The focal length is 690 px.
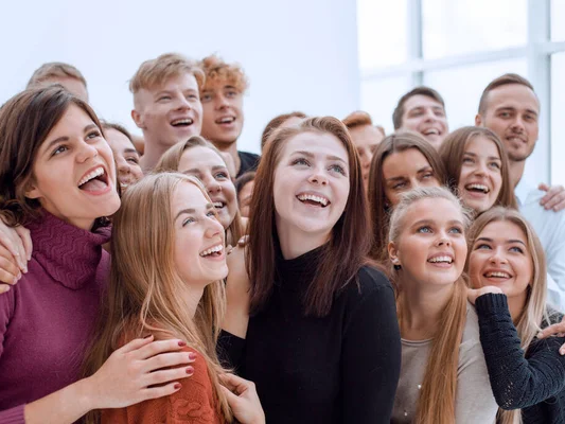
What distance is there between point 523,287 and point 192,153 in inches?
46.3

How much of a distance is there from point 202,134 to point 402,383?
1.88 metres

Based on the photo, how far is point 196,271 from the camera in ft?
5.55

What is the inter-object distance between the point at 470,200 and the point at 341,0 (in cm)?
340

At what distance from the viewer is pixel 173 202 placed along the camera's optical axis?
1.70 meters

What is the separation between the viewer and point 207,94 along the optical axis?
3.47 metres

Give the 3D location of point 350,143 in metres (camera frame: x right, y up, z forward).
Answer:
(0.18, 0.18, 1.84)

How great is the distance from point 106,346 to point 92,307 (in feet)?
0.38

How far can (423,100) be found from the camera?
12.9 ft

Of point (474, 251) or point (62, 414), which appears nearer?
point (62, 414)

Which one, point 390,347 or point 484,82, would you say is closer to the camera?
point 390,347

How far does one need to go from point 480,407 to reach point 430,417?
0.51ft

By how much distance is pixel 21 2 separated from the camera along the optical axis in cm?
389

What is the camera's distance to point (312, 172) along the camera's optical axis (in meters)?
1.78

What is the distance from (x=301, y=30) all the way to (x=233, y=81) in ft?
6.95

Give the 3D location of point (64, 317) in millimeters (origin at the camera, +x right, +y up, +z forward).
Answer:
(-488, -236, 1553)

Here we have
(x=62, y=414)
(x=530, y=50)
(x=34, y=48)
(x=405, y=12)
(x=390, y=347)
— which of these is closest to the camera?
(x=62, y=414)

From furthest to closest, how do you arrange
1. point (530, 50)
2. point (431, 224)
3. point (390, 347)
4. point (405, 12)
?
point (405, 12) → point (530, 50) → point (431, 224) → point (390, 347)

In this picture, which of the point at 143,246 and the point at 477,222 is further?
the point at 477,222

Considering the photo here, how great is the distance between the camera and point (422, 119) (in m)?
3.90

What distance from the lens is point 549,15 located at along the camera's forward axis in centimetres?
517

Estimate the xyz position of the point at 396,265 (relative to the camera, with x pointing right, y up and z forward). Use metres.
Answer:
(0.36, -0.17, 2.19)

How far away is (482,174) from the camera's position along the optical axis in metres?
2.74
